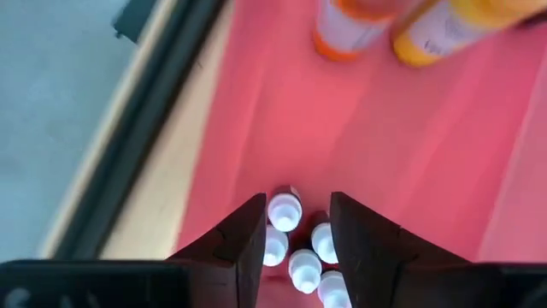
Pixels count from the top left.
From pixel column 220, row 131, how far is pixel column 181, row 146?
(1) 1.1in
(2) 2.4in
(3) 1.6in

1

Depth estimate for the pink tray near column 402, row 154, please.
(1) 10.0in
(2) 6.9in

2

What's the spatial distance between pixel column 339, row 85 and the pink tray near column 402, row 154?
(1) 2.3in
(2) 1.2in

1

